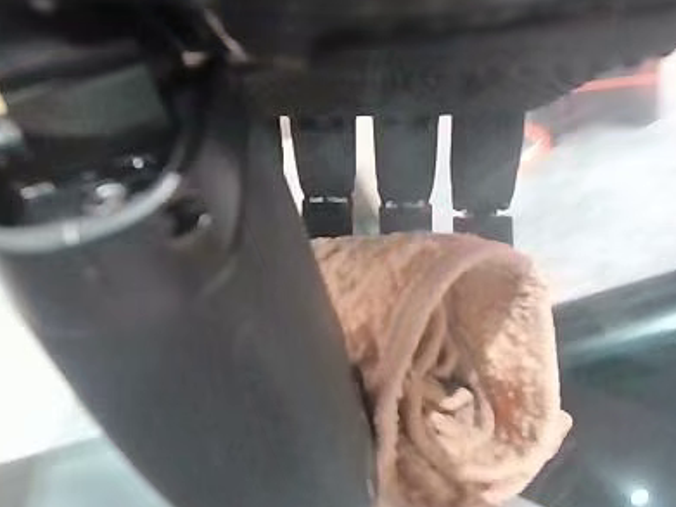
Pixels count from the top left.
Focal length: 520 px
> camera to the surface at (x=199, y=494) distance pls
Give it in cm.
Looks like 6.7 cm.
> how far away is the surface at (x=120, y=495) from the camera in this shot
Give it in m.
About 0.189 m.
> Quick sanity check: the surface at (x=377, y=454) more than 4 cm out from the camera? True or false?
True
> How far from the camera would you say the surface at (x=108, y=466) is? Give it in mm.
Around 202 mm.
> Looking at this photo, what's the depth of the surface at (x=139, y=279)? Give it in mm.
The depth is 49 mm.
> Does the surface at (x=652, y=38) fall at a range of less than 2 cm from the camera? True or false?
False
